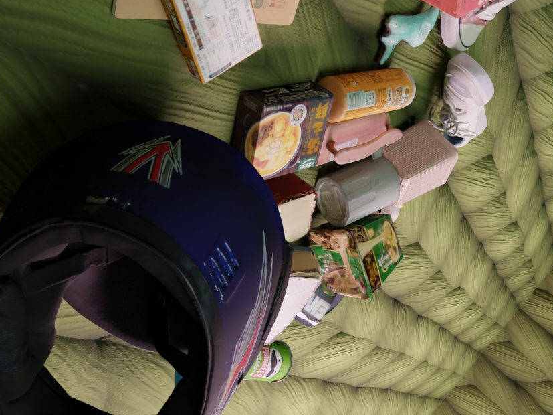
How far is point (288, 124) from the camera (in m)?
0.718
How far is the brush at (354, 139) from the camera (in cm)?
83.8
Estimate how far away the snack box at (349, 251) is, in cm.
94.9
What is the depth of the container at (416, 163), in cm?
97.9
